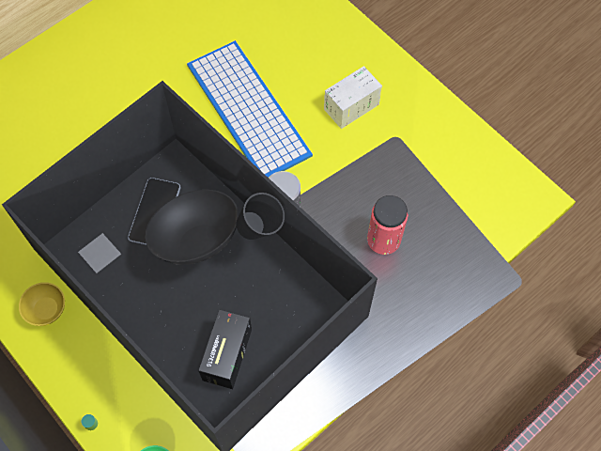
Prompt: What's the camera depth reading for the jar at 387,225? Give it in centimeters.
Response: about 168 cm

Prompt: The bowl at 41,303 is how far from the camera? Give it in centimeters.
Response: about 176 cm

Prompt: Give me the depth of the cup at 260,216. Give it in centimeters.
Response: about 170 cm

Prompt: Depth to the tile at 100,253, please. Give it in centimeters.
Response: about 181 cm

